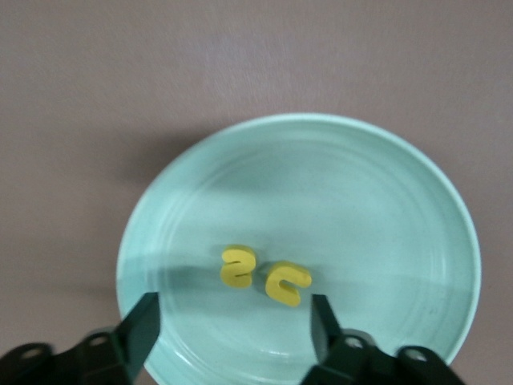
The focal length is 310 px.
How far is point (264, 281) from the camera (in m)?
0.19
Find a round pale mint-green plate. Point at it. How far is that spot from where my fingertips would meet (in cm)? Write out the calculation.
Where the fingertips would meet: at (238, 306), depth ≈ 16.4 cm
Round pale mint-green plate: at (361, 177), depth ≈ 17.4 cm
Ahead = object depth - fingertip depth = 17.4 - 16.4 = 1.0 cm
Right of the fingertips ≈ 6.8 cm
Down from the fingertips ≈ -6.9 cm
Straight-line distance = √(ahead² + right² + down²) = √(1.0² + 6.8² + (-6.9)²) = 9.7 cm
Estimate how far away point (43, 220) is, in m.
0.19
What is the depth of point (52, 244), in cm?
19.1
